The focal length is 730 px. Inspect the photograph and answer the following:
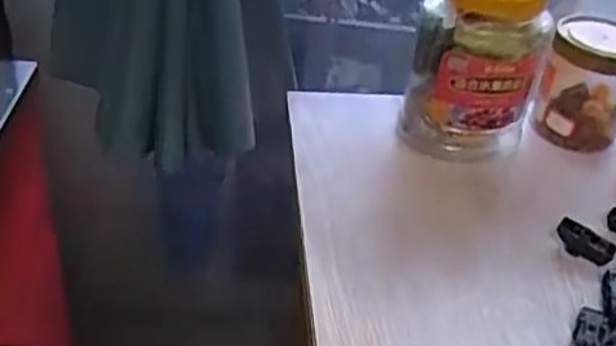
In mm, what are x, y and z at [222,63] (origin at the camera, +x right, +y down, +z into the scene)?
(-90, -115, 777)

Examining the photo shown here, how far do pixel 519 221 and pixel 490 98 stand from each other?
0.107 meters

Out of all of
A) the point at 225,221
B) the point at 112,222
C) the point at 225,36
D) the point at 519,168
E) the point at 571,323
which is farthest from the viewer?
the point at 112,222

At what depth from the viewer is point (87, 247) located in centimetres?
118.7

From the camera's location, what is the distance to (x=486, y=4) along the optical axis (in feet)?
1.889

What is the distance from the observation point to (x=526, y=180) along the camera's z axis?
0.628 metres

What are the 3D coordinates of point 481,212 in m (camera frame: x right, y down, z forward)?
(0.145, 0.033, 0.608)

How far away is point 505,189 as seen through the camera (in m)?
0.622

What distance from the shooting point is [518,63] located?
1.951 ft

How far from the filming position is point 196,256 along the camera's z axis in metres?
1.105

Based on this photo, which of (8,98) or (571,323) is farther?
(8,98)

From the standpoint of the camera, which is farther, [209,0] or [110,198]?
[110,198]

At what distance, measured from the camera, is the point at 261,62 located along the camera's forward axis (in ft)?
3.451

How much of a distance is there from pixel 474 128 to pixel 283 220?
0.391 m

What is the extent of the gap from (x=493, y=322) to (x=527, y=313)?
29 millimetres

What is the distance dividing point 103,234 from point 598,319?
2.751ft

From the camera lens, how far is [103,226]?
113.9cm

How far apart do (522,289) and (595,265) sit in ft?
0.223

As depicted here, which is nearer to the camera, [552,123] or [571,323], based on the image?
[571,323]

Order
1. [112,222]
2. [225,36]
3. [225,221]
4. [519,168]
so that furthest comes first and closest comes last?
1. [112,222]
2. [225,221]
3. [225,36]
4. [519,168]

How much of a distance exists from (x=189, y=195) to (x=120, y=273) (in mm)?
251

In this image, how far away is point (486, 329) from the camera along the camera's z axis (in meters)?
0.493

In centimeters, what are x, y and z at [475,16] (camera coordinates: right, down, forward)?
(13.5, -12.6, 57.8)
